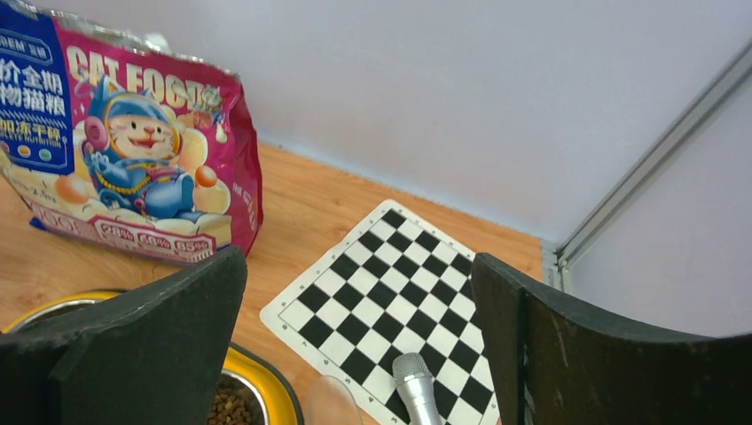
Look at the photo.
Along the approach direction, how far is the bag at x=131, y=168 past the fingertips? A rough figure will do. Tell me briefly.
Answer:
Along the tool axis, the bag at x=131, y=168 sits beyond the tool tip by 0.23 meters.
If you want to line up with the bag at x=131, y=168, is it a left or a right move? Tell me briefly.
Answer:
Relative to my fingers, the bag at x=131, y=168 is on my left.
